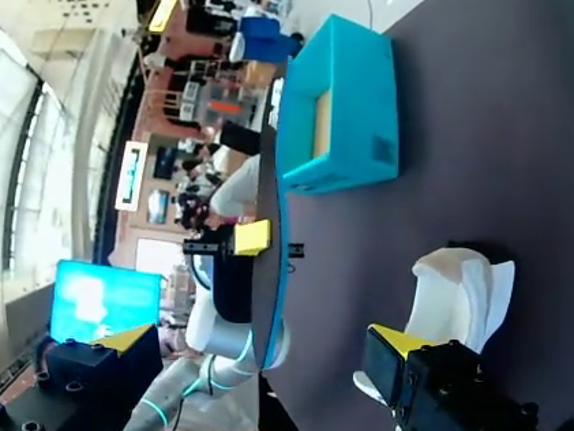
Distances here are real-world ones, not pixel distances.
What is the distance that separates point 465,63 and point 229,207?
1833 mm

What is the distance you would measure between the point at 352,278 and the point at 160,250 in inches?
244.16

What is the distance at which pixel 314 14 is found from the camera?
3009 mm

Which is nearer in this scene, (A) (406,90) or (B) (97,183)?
(A) (406,90)

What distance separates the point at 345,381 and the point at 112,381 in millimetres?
549

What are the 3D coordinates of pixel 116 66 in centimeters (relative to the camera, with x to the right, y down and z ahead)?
(-409.0, -375.2, 546.4)

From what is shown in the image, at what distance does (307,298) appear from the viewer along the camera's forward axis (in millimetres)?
732

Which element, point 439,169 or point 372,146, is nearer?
point 439,169

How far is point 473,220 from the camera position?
1.018ft

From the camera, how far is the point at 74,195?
5252 mm

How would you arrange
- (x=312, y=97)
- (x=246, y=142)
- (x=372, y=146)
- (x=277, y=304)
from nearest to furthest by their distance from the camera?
(x=277, y=304), (x=372, y=146), (x=312, y=97), (x=246, y=142)

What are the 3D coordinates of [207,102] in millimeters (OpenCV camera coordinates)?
(-1463, -2148, 5011)

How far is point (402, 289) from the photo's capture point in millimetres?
418

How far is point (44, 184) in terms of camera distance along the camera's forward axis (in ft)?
14.708

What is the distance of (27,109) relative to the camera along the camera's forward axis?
375.3 centimetres

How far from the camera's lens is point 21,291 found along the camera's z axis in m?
3.734

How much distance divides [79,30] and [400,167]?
23.874 ft

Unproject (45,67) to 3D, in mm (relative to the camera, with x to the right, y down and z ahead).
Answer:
(-4952, -3221, 3810)

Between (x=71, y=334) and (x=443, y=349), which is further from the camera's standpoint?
(x=71, y=334)

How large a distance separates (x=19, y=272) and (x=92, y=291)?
5008 mm

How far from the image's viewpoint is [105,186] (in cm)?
596.6

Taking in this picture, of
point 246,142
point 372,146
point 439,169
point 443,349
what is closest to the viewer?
point 443,349

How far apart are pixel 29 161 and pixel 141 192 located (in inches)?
112.62
